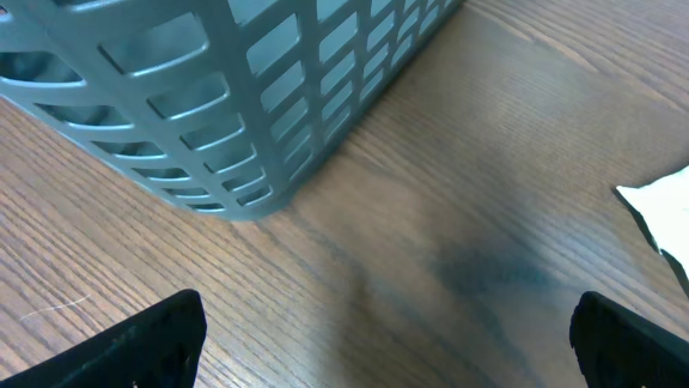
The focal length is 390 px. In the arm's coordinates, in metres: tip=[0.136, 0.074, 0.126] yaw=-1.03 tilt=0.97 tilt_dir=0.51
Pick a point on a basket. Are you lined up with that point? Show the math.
Basket: pixel (206, 66)
Spot straight below the gripper: (370, 358)
Offset right in the image ≈ -0.051 m
Offset up in the image ≈ 0.062 m
Image right, in the arm's axes = (cos(yaw), sin(yaw)) = (cos(-1.03), sin(-1.03)) = (0.515, -0.857)
Image up, in the arm's axes = (-sin(yaw), cos(yaw)) = (0.857, 0.515)
Move = offset right × image right + offset up × image up = -0.051 × (0.515, -0.857) + 0.062 × (0.857, 0.515) = (0.027, 0.076) m
New position = tip + move = (0.136, 0.074) + (0.027, 0.076) = (0.163, 0.150) m
Length of the move = √(0.027² + 0.076²) = 0.081 m
Lined up (within 0.02 m)? 0.081 ≥ 0.02, so no
